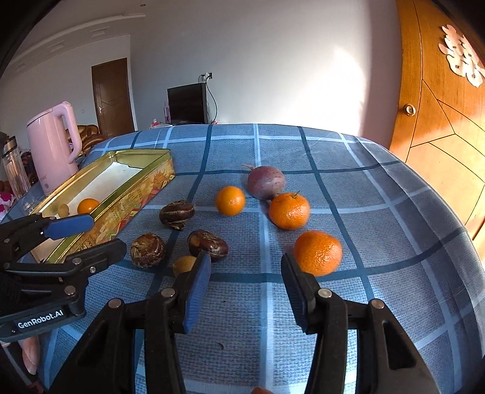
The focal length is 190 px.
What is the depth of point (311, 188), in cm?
28.5
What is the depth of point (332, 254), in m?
0.144
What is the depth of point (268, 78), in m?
1.161
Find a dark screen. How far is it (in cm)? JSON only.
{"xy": [188, 103], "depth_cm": 169.0}
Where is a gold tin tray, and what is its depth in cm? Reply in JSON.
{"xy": [136, 188], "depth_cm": 23.3}
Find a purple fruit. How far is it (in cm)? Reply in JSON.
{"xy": [266, 182], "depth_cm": 23.7}
